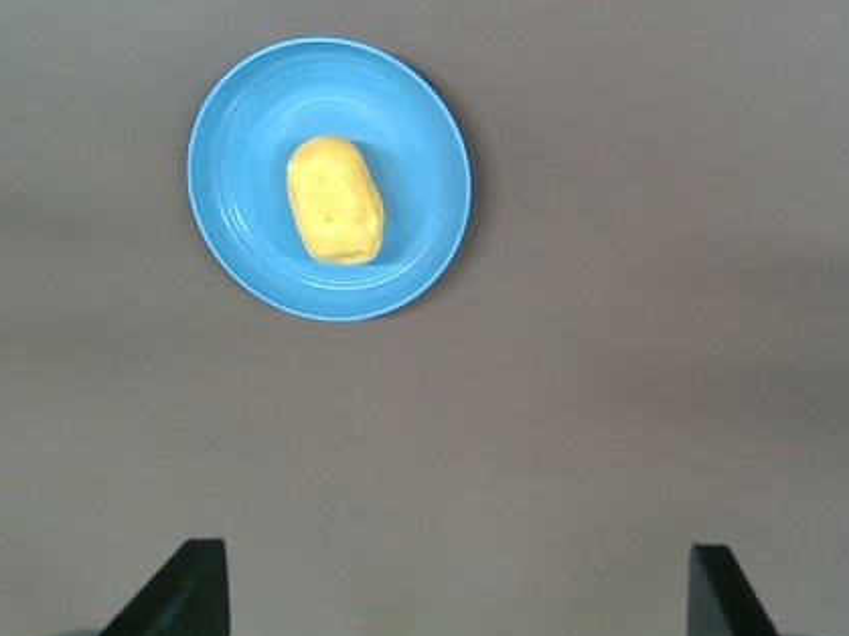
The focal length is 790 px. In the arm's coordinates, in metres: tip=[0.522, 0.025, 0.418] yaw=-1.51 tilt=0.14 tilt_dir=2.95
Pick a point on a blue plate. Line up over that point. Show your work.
Blue plate: pixel (294, 92)
Spot straight below the gripper: (517, 212)
Offset right in the picture: about -0.154 m
Offset up in the picture: about 0.087 m
Picture right, in the arm's axes = (cos(yaw), sin(yaw)) = (cos(-1.51), sin(-1.51)) = (0.061, -0.998)
Picture up, in the arm's axes = (-sin(yaw), cos(yaw)) = (0.998, 0.061)
Move = offset right * picture right + offset up * picture up = -0.154 * (0.061, -0.998) + 0.087 * (0.998, 0.061) = (0.077, 0.159) m
New position = tip + move = (0.522, 0.025) + (0.077, 0.159) = (0.599, 0.184) m
Distance to move = sqrt(0.077^2 + 0.159^2) = 0.177 m
Lined up already (within 0.02 m)? 0.177 >= 0.02, so no
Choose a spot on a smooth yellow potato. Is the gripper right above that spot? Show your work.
Smooth yellow potato: pixel (335, 201)
Spot straight below the gripper: (517, 212)
Offset right in the picture: about -0.119 m
Offset up in the picture: about 0.016 m
Picture right, in the arm's axes = (cos(yaw), sin(yaw)) = (cos(-1.51), sin(-1.51)) = (0.061, -0.998)
Picture up, in the arm's axes = (-sin(yaw), cos(yaw)) = (0.998, 0.061)
Move = offset right * picture right + offset up * picture up = -0.119 * (0.061, -0.998) + 0.016 * (0.998, 0.061) = (0.009, 0.120) m
New position = tip + move = (0.522, 0.025) + (0.009, 0.120) = (0.531, 0.145) m
Distance to move = sqrt(0.009^2 + 0.120^2) = 0.120 m
Lined up (within 0.02 m)? 0.120 >= 0.02, so no
